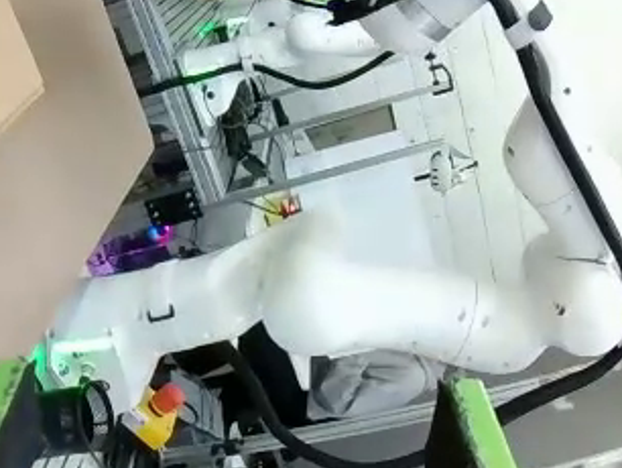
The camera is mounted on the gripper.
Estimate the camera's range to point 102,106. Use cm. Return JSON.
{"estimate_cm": 87.3}

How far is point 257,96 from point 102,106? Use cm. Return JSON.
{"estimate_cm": 175.9}

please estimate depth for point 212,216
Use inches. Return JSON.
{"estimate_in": 77.4}

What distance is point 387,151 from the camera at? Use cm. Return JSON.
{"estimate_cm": 204.1}

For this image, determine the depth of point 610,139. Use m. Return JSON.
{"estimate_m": 3.477}

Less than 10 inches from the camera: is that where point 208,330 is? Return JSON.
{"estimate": false}

